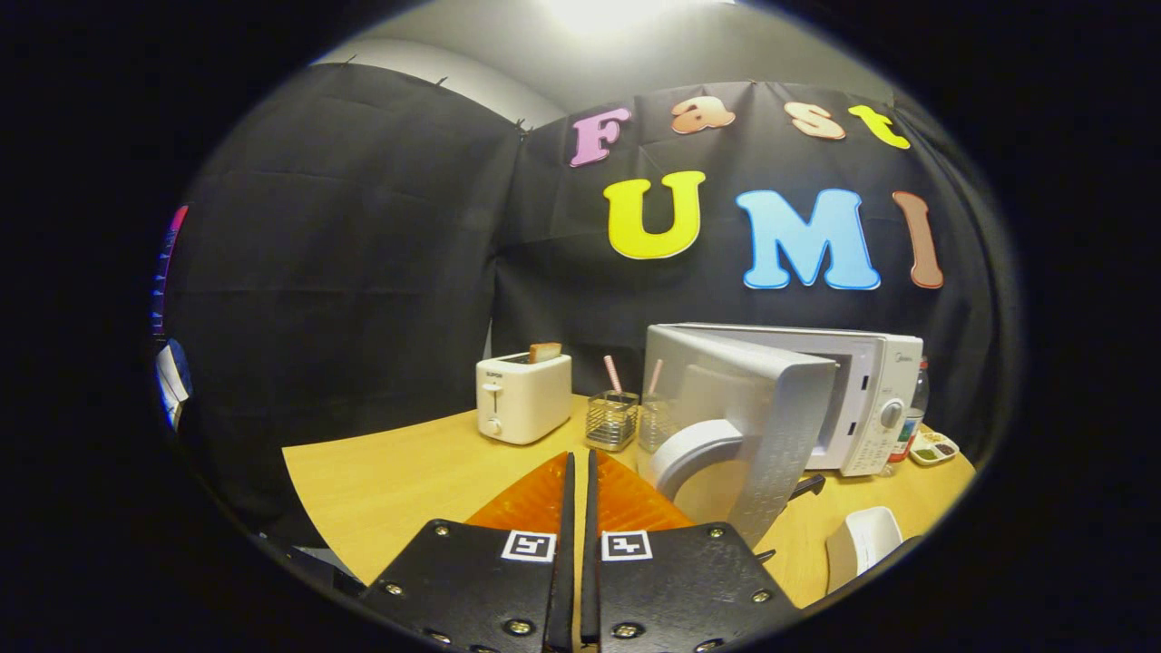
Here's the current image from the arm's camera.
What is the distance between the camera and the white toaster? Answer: ~19.4 in
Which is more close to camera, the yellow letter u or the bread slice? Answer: the bread slice
